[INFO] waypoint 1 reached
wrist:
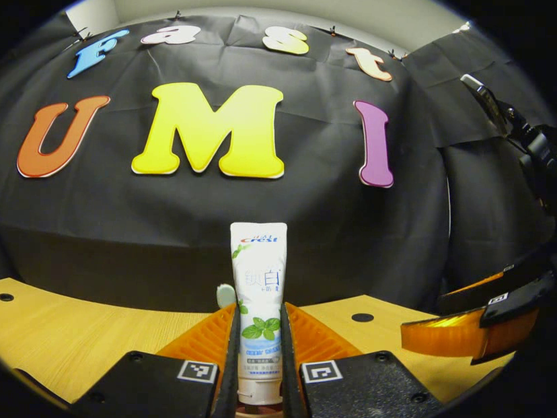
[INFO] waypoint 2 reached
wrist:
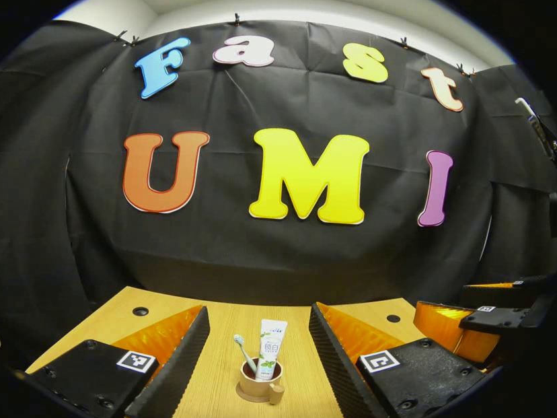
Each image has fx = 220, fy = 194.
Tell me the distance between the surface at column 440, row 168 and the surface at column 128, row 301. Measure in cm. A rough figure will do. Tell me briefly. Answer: Around 115 centimeters.
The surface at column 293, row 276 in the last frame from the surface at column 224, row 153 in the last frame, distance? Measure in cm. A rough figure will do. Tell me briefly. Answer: Around 48 centimeters.
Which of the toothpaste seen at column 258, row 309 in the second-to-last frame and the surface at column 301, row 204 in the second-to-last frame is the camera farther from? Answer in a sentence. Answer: The surface at column 301, row 204 in the second-to-last frame is the more distant one.
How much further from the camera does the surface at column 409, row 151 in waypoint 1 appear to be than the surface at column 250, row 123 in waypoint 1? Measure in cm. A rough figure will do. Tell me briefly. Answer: by 14 centimeters
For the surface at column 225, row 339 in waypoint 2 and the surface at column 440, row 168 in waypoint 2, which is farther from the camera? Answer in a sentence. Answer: The more distant is the surface at column 440, row 168 in waypoint 2.
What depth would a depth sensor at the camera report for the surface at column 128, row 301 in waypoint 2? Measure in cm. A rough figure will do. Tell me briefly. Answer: It's roughly 48 centimeters from the lens.
